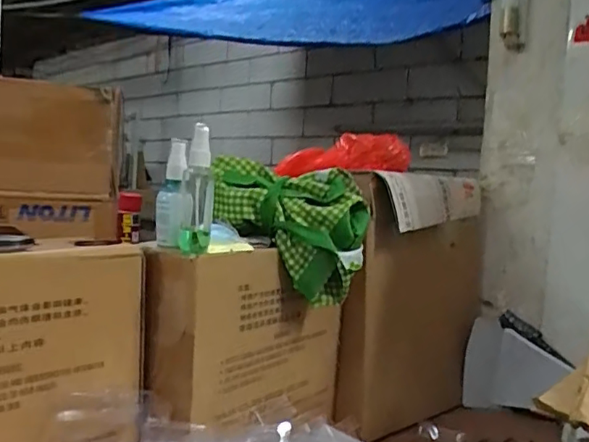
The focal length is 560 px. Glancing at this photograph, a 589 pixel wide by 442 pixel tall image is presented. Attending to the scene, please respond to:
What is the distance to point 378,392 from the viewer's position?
2.758ft

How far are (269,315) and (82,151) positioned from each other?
348 mm

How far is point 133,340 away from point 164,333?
0.04 metres

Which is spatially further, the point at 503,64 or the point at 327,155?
the point at 503,64

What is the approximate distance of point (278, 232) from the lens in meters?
0.69

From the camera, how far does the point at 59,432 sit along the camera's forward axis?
557 millimetres

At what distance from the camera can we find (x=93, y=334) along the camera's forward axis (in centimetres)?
57.7

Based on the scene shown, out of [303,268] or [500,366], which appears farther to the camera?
[500,366]

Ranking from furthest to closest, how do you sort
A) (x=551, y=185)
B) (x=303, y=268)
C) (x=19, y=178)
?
(x=551, y=185) > (x=19, y=178) > (x=303, y=268)

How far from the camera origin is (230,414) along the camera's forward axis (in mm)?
640

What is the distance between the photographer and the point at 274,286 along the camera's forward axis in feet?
2.22

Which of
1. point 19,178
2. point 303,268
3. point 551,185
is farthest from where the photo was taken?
point 551,185

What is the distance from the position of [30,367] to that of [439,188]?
616mm

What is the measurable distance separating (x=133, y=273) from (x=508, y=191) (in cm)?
70.4

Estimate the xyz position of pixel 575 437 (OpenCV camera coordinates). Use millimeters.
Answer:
(370, 285, 741)

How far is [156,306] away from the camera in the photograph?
2.025ft

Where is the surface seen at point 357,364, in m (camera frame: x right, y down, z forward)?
(0.091, 0.206, 0.810)

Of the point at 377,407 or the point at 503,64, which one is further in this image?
the point at 503,64

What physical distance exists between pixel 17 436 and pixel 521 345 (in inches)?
30.47

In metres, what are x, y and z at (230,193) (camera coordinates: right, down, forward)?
(-0.082, -0.034, 0.713)

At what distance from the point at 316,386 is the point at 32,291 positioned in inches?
15.72

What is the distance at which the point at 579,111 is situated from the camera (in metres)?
0.97

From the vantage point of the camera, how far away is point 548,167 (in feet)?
3.12
